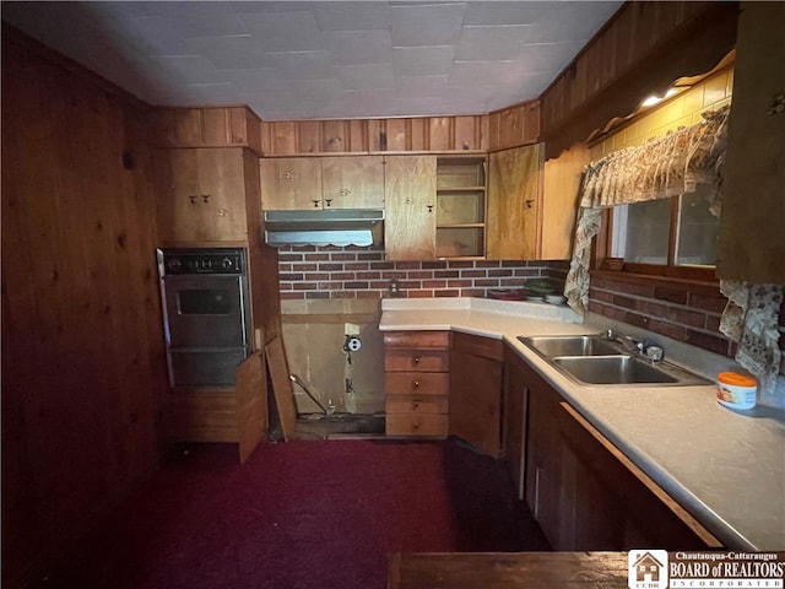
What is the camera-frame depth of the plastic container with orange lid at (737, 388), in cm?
108.9
